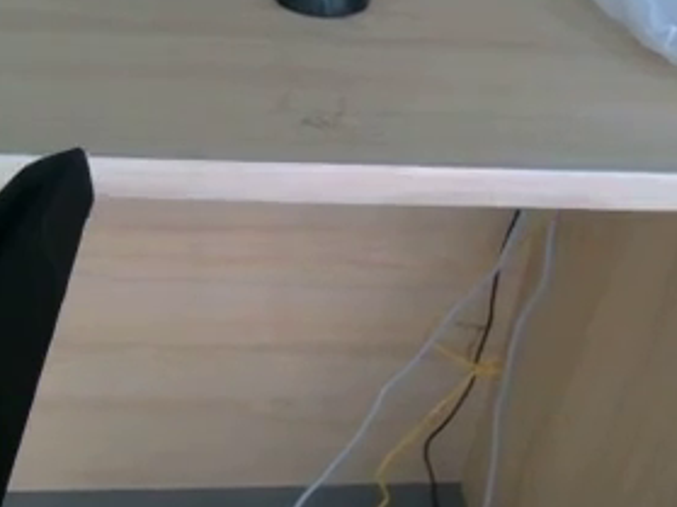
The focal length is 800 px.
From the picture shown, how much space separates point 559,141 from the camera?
318mm

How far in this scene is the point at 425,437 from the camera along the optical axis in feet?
3.728

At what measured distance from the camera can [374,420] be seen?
1.112m

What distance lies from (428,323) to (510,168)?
729 mm

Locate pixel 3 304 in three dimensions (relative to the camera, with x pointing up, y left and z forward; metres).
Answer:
(-0.006, 0.042, 0.099)

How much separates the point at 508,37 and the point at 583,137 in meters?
0.103

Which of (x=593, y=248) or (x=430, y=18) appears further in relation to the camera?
(x=593, y=248)

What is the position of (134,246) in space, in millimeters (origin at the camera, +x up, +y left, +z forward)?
(9, 232, 895)

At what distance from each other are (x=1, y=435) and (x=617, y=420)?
0.738 m

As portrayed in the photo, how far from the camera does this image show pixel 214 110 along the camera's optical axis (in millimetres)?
317

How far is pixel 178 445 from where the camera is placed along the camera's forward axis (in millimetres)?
1140

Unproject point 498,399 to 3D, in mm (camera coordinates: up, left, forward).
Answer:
(-191, -211, 1052)

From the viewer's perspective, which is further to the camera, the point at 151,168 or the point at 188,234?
the point at 188,234

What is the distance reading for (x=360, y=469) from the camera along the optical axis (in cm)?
119.1

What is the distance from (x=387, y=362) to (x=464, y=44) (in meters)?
0.710

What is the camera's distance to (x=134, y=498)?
45.57 inches

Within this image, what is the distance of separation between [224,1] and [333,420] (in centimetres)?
81.0

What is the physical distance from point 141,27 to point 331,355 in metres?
0.714

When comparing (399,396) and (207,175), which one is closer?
(207,175)

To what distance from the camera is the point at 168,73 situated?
0.341 m

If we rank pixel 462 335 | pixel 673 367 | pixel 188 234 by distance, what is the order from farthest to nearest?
pixel 462 335 > pixel 188 234 > pixel 673 367

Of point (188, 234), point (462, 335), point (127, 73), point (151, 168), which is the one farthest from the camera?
point (462, 335)

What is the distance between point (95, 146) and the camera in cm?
28.6
